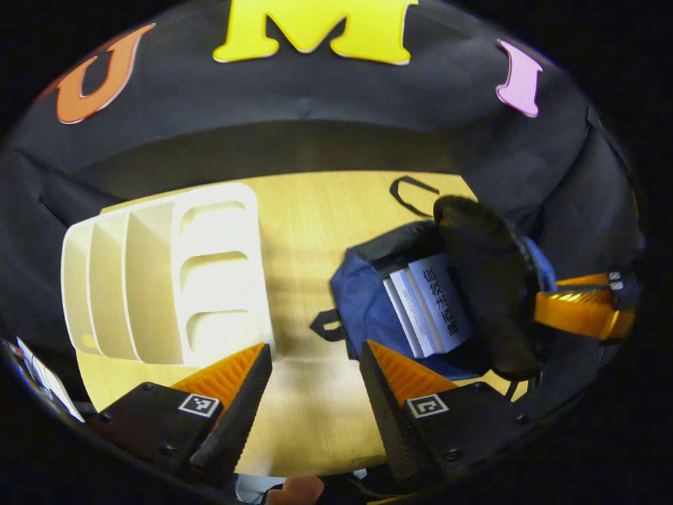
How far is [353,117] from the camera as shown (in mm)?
401

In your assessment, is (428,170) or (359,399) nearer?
(359,399)

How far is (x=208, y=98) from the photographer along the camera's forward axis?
0.280 meters

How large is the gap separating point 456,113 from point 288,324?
61.8cm

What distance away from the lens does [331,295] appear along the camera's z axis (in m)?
0.410

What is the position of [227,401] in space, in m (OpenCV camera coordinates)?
(-0.046, 0.074, 0.068)

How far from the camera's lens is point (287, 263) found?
0.435 meters

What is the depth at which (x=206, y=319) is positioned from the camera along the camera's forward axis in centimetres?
21.9

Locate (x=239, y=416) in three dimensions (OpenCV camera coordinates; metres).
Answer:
(-0.039, 0.079, 0.063)

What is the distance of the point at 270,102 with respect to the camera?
0.335 metres

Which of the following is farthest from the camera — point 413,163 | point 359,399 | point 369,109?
point 413,163

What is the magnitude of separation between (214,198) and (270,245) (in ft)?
0.679

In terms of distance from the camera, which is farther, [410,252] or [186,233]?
[410,252]

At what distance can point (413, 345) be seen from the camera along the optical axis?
34.0 centimetres

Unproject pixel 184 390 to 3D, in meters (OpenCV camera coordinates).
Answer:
(-0.070, 0.074, 0.067)

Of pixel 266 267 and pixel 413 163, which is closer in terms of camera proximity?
pixel 266 267

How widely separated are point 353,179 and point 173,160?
0.481 m

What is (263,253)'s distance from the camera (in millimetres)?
440

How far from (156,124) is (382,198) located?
0.591 m

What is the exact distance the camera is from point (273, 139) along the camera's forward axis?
1.405 ft

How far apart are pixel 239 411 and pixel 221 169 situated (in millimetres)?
575

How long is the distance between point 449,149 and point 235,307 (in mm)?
629

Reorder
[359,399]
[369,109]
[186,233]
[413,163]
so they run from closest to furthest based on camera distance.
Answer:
[186,233] < [359,399] < [369,109] < [413,163]
